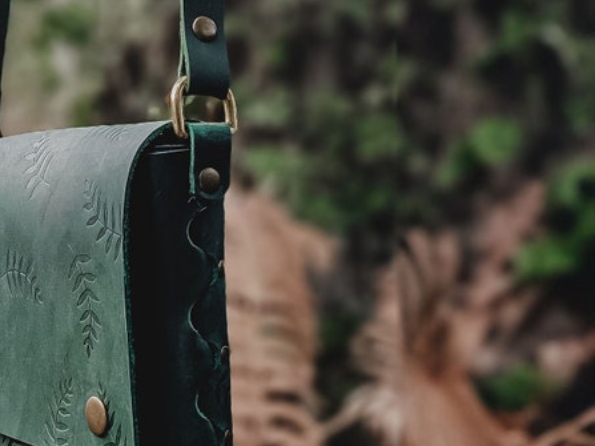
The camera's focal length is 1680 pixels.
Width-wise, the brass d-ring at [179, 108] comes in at 0.023 m.
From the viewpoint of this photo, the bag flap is 0.621 m away.
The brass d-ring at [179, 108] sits 0.558 m from the camera.
